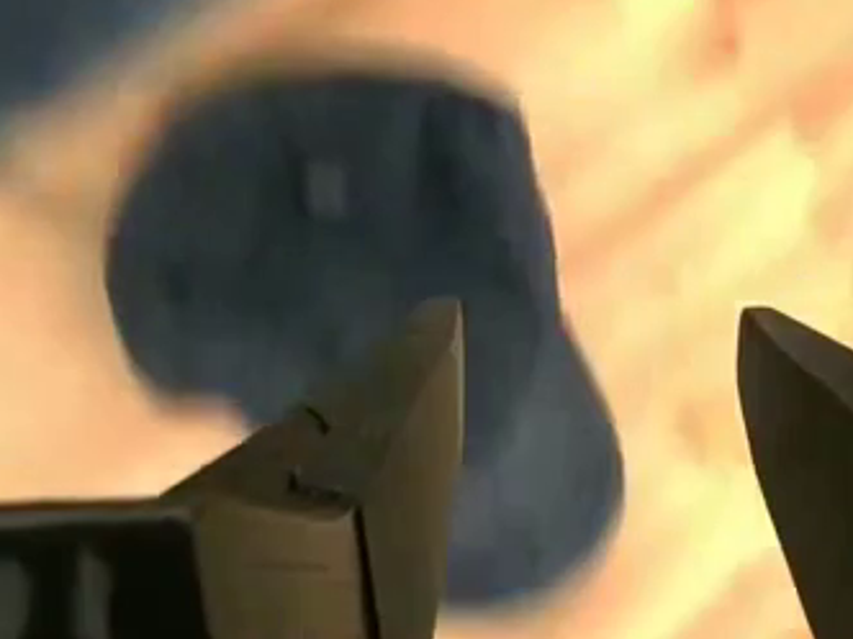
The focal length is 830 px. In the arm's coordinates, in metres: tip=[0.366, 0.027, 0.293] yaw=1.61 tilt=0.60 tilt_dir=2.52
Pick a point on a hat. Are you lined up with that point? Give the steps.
Hat: pixel (337, 278)
Spot straight below the gripper: (321, 306)
Offset right in the image ≈ 0.006 m
Offset up in the image ≈ 0.012 m
Image right, in the arm's axes = (cos(yaw), sin(yaw)) = (cos(1.61), sin(1.61)) = (-0.039, 0.999)
Image up, in the arm's axes = (-sin(yaw), cos(yaw)) = (-0.999, -0.039)
Move = offset right · image right + offset up · image up = 0.006 · (-0.039, 0.999) + 0.012 · (-0.999, -0.039) = (-0.012, 0.006) m
New position = tip + move = (0.366, 0.027) + (-0.012, 0.006) = (0.354, 0.033) m
Length of the move = √((-0.012)² + 0.006²) = 0.013 m
Lined up (within 0.02 m)? 0.013 < 0.02, so yes
